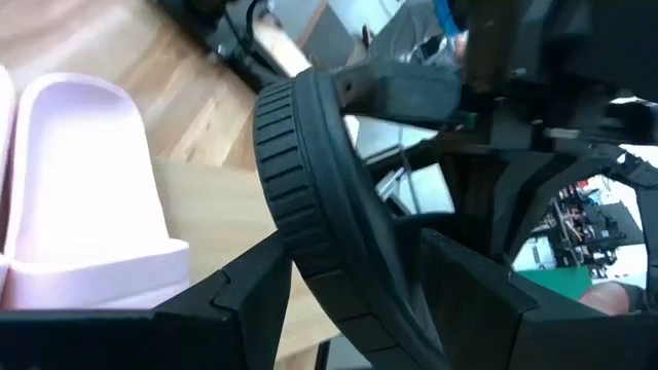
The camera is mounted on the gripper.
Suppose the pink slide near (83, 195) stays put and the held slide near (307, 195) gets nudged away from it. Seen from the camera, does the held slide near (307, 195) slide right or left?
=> Right.
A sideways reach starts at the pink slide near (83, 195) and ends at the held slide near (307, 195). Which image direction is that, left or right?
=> Right.
